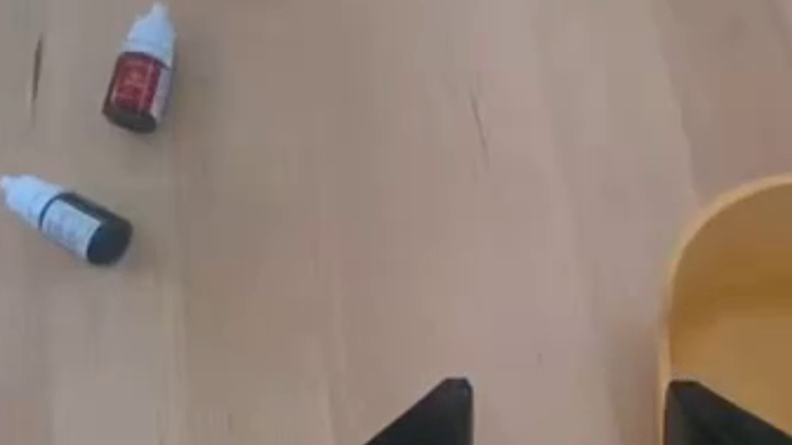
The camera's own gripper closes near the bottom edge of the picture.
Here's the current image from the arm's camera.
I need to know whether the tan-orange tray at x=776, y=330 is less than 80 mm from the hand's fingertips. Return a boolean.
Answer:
False
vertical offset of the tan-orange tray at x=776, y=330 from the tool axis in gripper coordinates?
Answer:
Down: 44 mm
